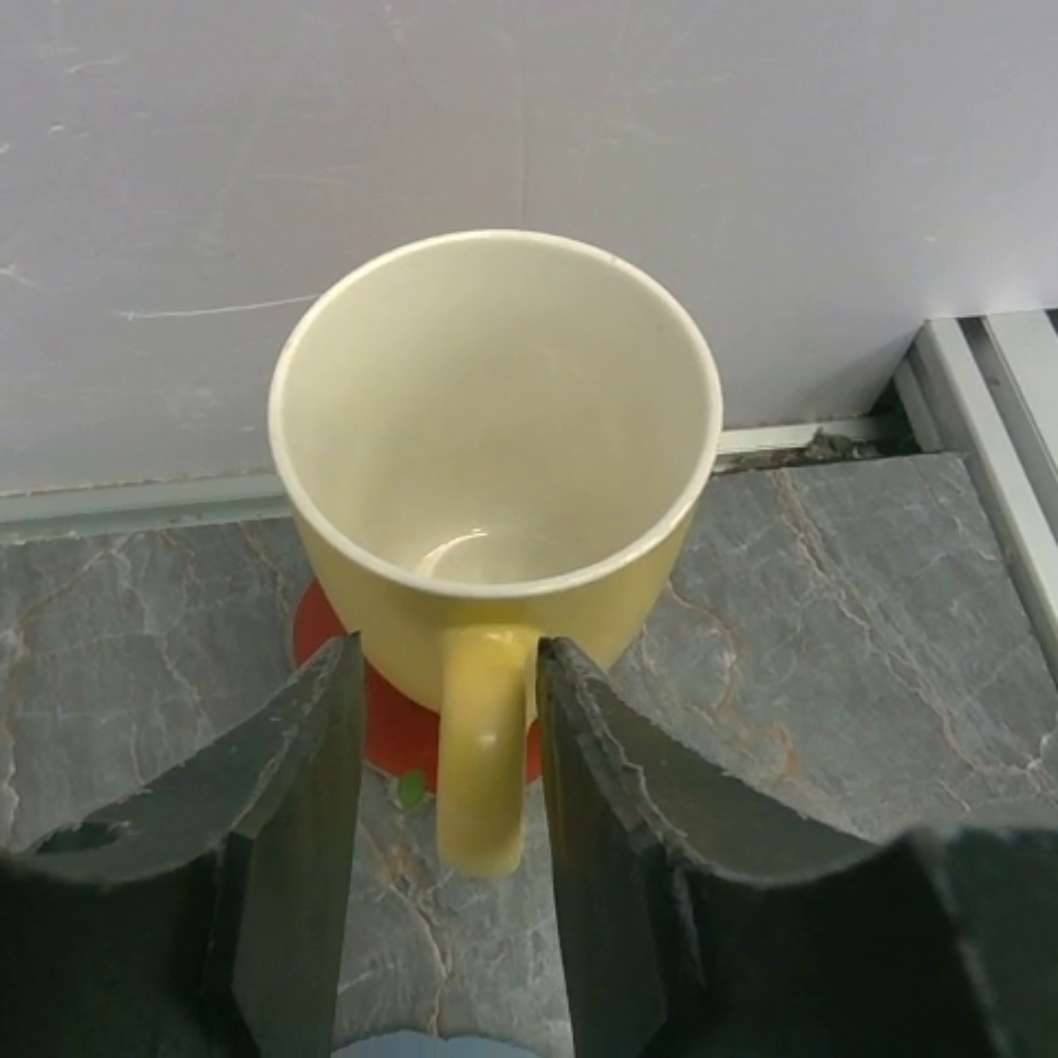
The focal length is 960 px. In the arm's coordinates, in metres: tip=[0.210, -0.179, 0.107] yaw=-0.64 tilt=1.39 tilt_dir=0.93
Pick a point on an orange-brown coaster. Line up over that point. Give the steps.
Orange-brown coaster: at (400, 726)
Spot straight below the gripper: (448, 659)
Offset right in the picture ~ -0.016 m
Offset up in the picture ~ 0.017 m, after correcting for the viewing angle (in raw pixels, the point is below the landing spot)
Picture right, in the arm's axes = (cos(yaw), sin(yaw)) = (cos(-0.64), sin(-0.64)) = (0.802, -0.597)
Picture up, in the arm's axes = (-sin(yaw), cos(yaw)) = (0.597, 0.802)
Move = offset right * picture right + offset up * picture up = -0.016 * (0.802, -0.597) + 0.017 * (0.597, 0.802) = (-0.003, 0.023) m
Target = tip + move = (0.210, -0.179) + (-0.003, 0.023) = (0.207, -0.156) m
Length of the move = sqrt((-0.003)**2 + 0.023**2) = 0.023 m
Lined up already (within 0.02 m)? 0.023 >= 0.02, so no
